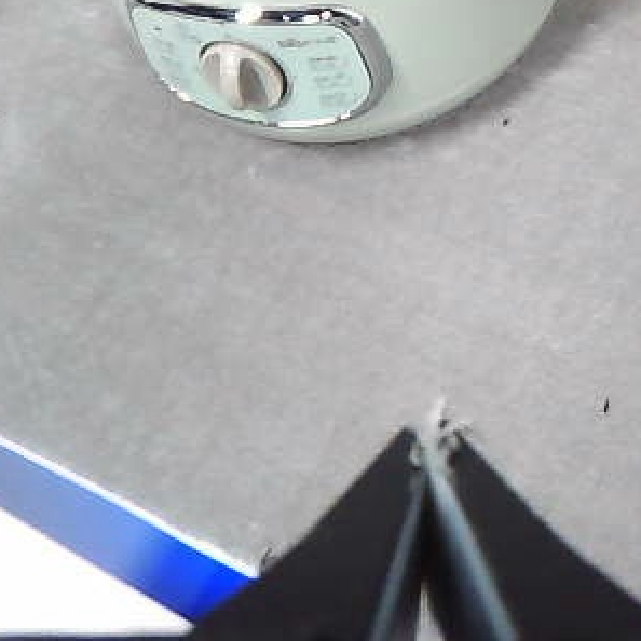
Q: With the gripper opened to 0.7 inches, will the knob located at x=240, y=72 fit between the fingers? Return a boolean.
A: False
Q: Please determine how far apart the knob located at x=240, y=72 and the pot located at x=357, y=39 are. Give it in inches.
A: 2.2 inches.
Q: The pot is how far from the camera? Give it in inches.
A: 16.8 inches.
